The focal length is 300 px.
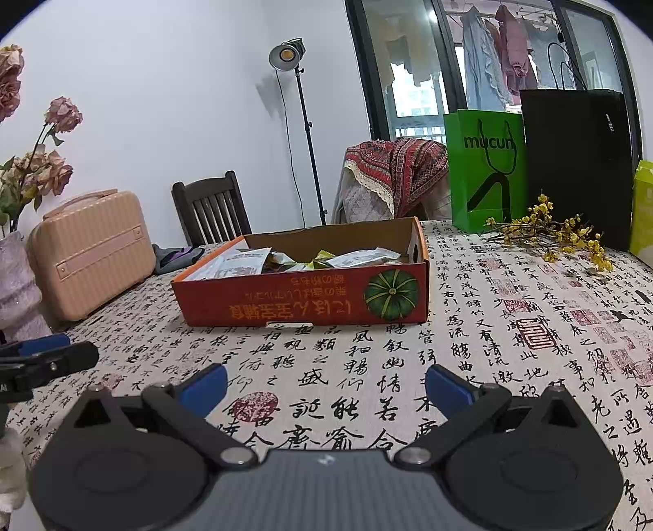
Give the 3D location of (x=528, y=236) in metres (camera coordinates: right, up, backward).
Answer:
(0.371, 0.108, -0.462)

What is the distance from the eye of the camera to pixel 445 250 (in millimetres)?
517

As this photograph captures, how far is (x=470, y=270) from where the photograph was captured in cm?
42.2

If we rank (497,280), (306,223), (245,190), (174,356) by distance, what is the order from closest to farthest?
(174,356)
(497,280)
(245,190)
(306,223)

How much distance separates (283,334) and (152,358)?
0.176 m

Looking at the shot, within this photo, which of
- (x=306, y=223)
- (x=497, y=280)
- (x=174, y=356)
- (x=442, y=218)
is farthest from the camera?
(x=306, y=223)

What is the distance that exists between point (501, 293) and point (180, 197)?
103.1 centimetres

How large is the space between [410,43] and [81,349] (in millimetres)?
3141

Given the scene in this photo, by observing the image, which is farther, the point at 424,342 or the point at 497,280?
the point at 497,280

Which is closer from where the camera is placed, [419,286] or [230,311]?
[419,286]

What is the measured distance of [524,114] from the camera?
453 millimetres

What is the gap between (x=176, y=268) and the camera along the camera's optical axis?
0.702 meters

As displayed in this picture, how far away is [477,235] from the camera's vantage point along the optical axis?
57.5 cm

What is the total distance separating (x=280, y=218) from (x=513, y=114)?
1.528m

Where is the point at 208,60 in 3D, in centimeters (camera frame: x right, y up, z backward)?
(-57.0, 112.9, -105.0)

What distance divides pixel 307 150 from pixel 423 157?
35.14 inches

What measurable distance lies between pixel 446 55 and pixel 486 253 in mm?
1882

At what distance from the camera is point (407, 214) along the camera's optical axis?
1229 mm

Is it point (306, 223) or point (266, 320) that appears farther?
point (306, 223)

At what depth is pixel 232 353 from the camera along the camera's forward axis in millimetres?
326

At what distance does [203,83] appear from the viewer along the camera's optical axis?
1047 millimetres

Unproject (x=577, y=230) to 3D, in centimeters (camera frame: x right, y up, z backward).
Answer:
(49.3, 12.6, -43.5)

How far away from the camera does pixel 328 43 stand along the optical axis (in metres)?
1.489
